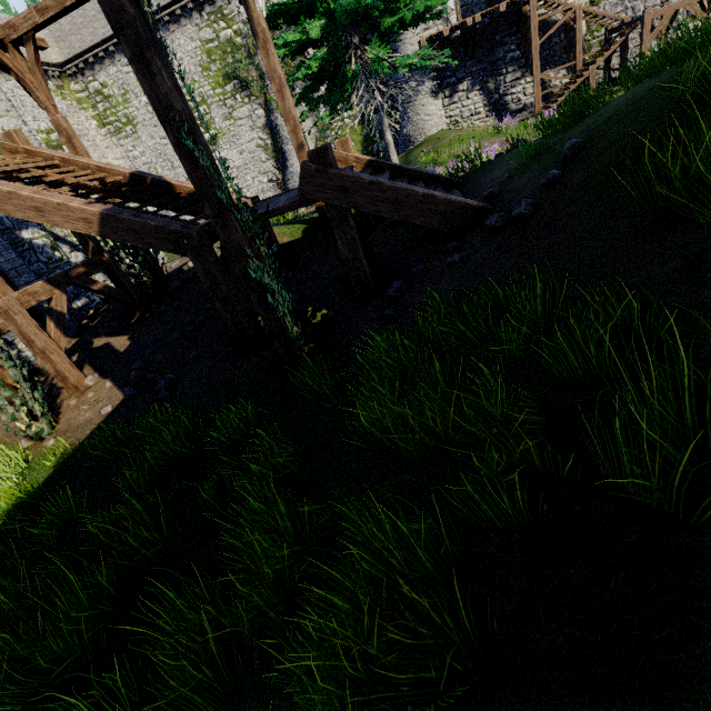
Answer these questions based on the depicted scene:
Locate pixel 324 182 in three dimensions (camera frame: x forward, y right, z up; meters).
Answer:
(5.78, -0.50, 2.81)

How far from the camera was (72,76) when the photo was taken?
2764 cm

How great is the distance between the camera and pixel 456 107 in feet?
79.5

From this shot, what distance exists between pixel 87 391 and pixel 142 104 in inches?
1204

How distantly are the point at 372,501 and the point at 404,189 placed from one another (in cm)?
480

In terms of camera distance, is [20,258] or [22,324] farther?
[20,258]

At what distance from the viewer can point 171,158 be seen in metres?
30.4

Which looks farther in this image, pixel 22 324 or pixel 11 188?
pixel 22 324

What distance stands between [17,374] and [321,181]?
704cm

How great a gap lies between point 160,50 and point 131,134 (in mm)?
33923

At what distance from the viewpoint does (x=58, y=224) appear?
21.6ft

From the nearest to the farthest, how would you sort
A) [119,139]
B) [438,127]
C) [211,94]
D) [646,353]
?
1. [646,353]
2. [438,127]
3. [211,94]
4. [119,139]

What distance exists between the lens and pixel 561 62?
22172 millimetres

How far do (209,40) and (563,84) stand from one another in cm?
2450

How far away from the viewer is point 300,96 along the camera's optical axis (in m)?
11.5

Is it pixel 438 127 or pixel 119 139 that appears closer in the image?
pixel 438 127

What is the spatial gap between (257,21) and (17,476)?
10.6 m

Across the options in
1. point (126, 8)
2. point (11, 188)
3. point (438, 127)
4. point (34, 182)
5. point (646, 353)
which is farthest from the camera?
point (438, 127)

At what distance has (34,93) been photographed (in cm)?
919

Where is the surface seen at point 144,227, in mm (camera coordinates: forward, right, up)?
(6469, -3831, 2335)

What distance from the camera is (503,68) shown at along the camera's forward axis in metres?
22.8

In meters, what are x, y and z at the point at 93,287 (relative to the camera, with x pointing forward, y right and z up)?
(9.77, -7.19, 1.88)

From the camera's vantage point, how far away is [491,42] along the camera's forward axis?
74.1 feet
